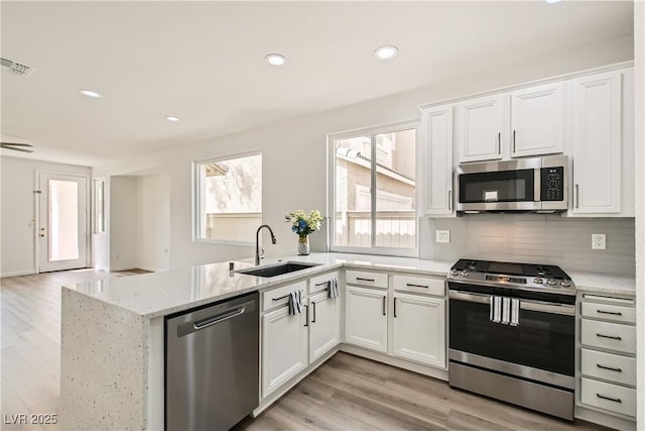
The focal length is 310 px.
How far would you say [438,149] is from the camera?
272 centimetres

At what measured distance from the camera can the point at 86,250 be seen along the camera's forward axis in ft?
24.2

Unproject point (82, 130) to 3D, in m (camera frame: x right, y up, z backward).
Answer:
(-3.54, 1.25, -4.51)

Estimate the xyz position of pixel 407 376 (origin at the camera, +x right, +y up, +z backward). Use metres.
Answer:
(0.72, -1.36, -2.57)

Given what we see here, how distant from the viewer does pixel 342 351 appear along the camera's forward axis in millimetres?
3010

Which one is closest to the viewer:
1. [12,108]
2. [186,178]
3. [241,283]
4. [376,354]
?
[241,283]

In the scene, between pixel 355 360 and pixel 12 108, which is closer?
pixel 355 360

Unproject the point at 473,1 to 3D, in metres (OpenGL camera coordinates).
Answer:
(0.94, 1.34, -1.92)

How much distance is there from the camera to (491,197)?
2457 mm

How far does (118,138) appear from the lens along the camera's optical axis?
196 inches

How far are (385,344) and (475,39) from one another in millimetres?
2564

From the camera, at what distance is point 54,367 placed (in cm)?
263

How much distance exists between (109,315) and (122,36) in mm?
1979

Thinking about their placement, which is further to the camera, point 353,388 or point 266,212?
point 266,212

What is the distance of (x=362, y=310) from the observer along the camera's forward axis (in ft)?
9.27

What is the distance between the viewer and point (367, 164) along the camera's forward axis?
3.61 m

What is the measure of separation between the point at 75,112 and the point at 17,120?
978mm

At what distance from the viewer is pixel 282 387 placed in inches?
90.2

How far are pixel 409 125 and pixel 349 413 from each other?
2696 mm

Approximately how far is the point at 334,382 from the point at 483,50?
9.61 feet

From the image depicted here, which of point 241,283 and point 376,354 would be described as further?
point 376,354

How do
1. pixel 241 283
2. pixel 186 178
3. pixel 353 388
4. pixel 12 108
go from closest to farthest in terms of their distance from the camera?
1. pixel 241 283
2. pixel 353 388
3. pixel 12 108
4. pixel 186 178

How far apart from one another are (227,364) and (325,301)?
1074mm
